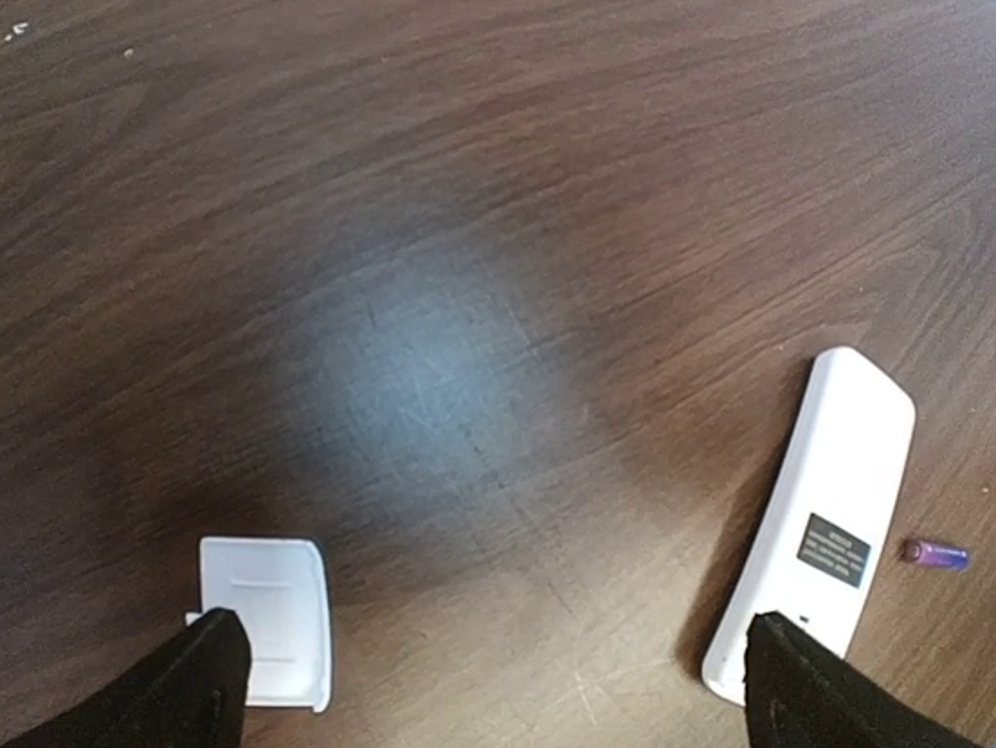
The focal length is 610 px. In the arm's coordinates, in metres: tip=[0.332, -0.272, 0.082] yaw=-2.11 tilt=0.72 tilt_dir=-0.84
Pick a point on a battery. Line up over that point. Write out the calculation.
Battery: pixel (935, 554)
Spot straight below the gripper: (429, 588)
Error right in the image ≈ 0.216 m
Error up in the image ≈ -0.011 m (as if seen from straight overhead; perspective puts the point's pixel above the landing spot)
Image right, in the arm's axes = (cos(yaw), sin(yaw)) = (cos(-2.11), sin(-2.11)) = (-0.513, -0.858)
Image up, in the arm's axes = (-sin(yaw), cos(yaw)) = (0.858, -0.513)
Move = error right · image right + error up · image up = 0.216 · (-0.513, -0.858) + (-0.011) · (0.858, -0.513) = (-0.120, -0.180) m
New position = tip + move = (0.332, -0.272) + (-0.120, -0.180) = (0.212, -0.452) m
Length of the move = √((-0.120)² + (-0.180)²) = 0.216 m
Lined up already (within 0.02 m)? 0.216 ≥ 0.02, so no
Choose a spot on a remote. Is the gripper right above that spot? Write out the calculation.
Remote: pixel (816, 519)
Spot straight below the gripper: (429, 588)
Error right in the image ≈ 0.128 m
Error up in the image ≈ 0.015 m
Image right, in the arm's axes = (cos(yaw), sin(yaw)) = (cos(-2.11), sin(-2.11)) = (-0.513, -0.858)
Image up, in the arm's axes = (-sin(yaw), cos(yaw)) = (0.858, -0.513)
Move = error right · image right + error up · image up = 0.128 · (-0.513, -0.858) + 0.015 · (0.858, -0.513) = (-0.053, -0.118) m
New position = tip + move = (0.332, -0.272) + (-0.053, -0.118) = (0.279, -0.390) m
Length of the move = √((-0.053)² + (-0.118)²) = 0.129 m
Lined up (within 0.02 m)? 0.129 ≥ 0.02, so no
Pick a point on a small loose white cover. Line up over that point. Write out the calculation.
Small loose white cover: pixel (267, 619)
Spot straight below the gripper: (429, 588)
Error right in the image ≈ -0.045 m
Error up in the image ≈ -0.010 m
Image right, in the arm's axes = (cos(yaw), sin(yaw)) = (cos(-2.11), sin(-2.11)) = (-0.513, -0.858)
Image up, in the arm's axes = (-sin(yaw), cos(yaw)) = (0.858, -0.513)
Move = error right · image right + error up · image up = -0.045 · (-0.513, -0.858) + (-0.010) · (0.858, -0.513) = (0.015, 0.044) m
New position = tip + move = (0.332, -0.272) + (0.015, 0.044) = (0.347, -0.228) m
Length of the move = √(0.015² + 0.044²) = 0.046 m
Lined up already (within 0.02 m)? 0.046 ≥ 0.02, so no
